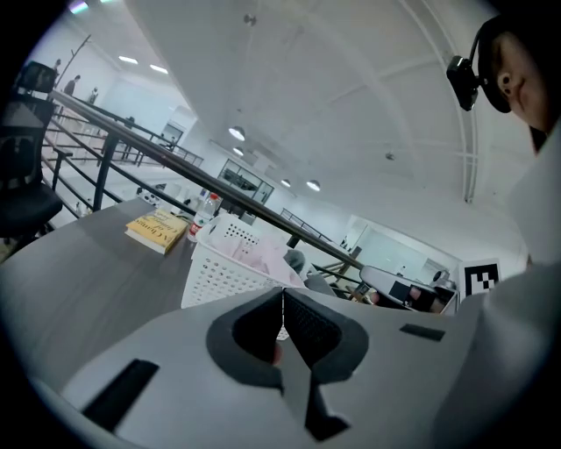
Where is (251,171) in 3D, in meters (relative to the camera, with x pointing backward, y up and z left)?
(-6.161, 2.569, 1.523)

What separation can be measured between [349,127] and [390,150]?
3.631 ft

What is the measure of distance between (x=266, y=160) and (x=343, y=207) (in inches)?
154.73

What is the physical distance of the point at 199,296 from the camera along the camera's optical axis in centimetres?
23.5

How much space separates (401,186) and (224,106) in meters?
5.63

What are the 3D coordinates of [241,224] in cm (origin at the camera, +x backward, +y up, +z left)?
(-45.1, -0.4, 14.2)

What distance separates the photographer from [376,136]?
2.30 meters

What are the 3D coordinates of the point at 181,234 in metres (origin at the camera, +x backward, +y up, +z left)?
(-0.496, -0.047, 0.436)

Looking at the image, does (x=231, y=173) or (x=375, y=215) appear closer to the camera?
(x=375, y=215)

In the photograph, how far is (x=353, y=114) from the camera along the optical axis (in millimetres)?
2183

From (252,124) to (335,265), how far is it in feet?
17.27

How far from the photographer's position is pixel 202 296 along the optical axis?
0.773 ft

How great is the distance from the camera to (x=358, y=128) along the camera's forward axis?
243.3 cm

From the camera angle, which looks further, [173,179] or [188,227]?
[173,179]

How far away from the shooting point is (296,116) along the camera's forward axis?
302.6 centimetres

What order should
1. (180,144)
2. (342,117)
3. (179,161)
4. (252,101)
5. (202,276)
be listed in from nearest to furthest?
1. (202,276)
2. (179,161)
3. (342,117)
4. (252,101)
5. (180,144)

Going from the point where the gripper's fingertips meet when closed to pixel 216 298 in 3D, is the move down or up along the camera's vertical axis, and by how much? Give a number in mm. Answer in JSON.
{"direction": "down", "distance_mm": 105}

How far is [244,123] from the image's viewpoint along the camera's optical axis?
13.306 feet

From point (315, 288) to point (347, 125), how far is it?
3629mm

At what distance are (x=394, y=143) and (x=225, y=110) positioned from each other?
4881mm

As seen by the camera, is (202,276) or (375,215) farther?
(375,215)

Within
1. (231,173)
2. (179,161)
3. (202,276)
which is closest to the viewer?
(202,276)

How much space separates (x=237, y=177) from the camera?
6.08 metres

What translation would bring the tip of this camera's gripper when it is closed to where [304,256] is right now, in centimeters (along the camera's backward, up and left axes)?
(-39.6, -7.5, -7.9)

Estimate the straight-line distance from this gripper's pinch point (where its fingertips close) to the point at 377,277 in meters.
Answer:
0.12

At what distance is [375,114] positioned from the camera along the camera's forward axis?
1881 millimetres

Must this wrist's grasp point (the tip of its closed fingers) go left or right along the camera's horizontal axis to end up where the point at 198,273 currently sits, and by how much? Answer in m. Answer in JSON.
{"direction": "left", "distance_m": 0.166}
